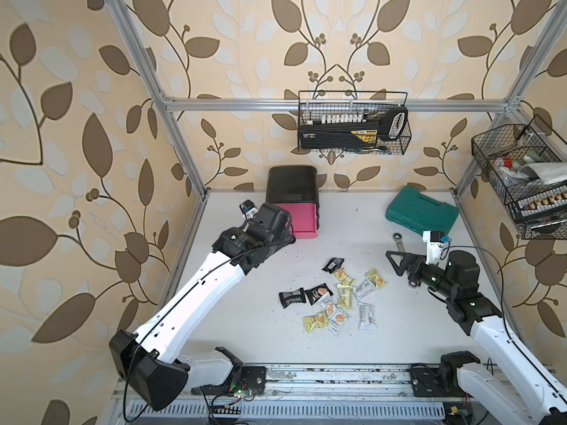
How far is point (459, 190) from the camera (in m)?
1.23
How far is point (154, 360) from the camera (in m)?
0.38
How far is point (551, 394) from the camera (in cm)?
42.5
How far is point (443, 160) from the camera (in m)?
1.14
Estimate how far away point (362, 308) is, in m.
0.88
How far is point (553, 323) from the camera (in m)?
0.78
